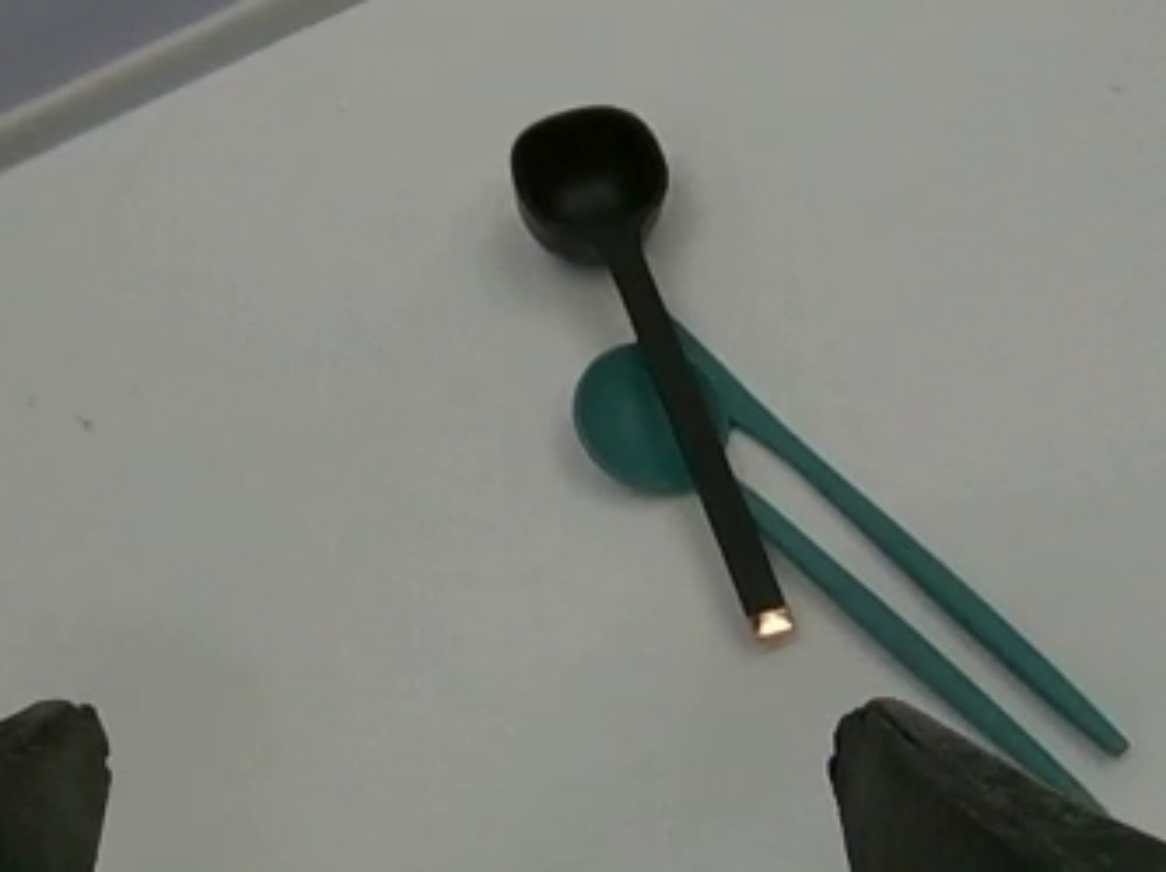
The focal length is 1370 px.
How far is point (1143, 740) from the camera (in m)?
0.315
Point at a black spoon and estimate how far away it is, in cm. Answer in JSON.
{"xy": [586, 162], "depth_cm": 41.4}
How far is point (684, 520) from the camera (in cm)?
37.3
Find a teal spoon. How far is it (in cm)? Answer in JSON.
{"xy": [625, 432], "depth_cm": 37.9}
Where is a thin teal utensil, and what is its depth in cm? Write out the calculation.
Position in the image: (740, 407)
Edges: (701, 377), (1116, 754)
Size in the image = sqrt((1116 - 701)^2 + (754 - 377)^2) = 561 px
Real size: about 14.7 cm
Depth = focal length * real size / size in the image = 1370 * 14.7 / 561 = 35.9 cm
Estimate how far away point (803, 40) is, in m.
0.439
